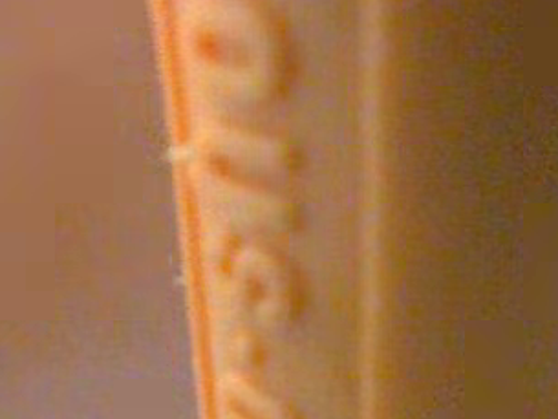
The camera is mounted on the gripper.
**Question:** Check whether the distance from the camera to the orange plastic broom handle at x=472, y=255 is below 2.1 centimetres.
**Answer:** No

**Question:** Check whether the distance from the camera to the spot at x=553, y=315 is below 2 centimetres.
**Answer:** No

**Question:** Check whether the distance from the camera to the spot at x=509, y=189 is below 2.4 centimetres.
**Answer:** No

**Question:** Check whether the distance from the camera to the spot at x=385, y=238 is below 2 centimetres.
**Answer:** No

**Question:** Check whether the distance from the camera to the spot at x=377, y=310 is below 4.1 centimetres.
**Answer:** No

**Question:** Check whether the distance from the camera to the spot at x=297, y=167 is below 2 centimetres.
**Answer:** No

